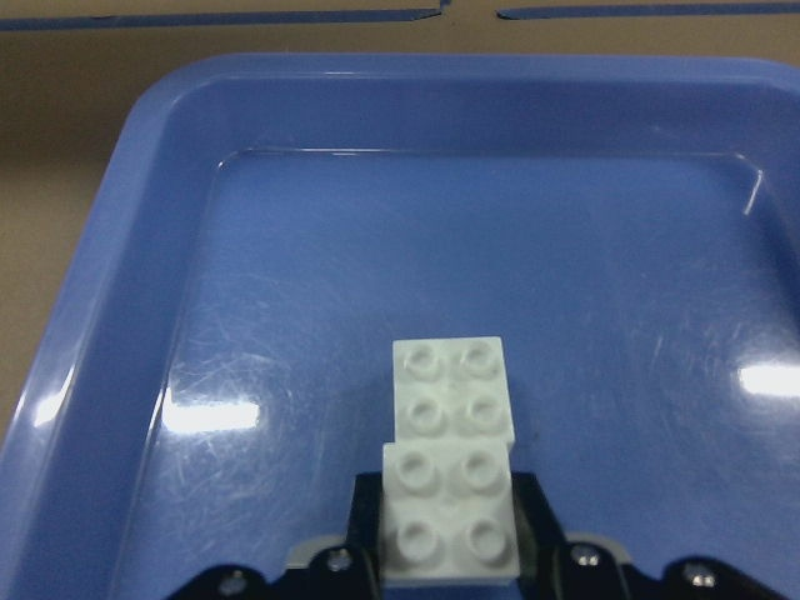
farther from lens, the blue tray or the block seen at (x=451, y=386): The blue tray
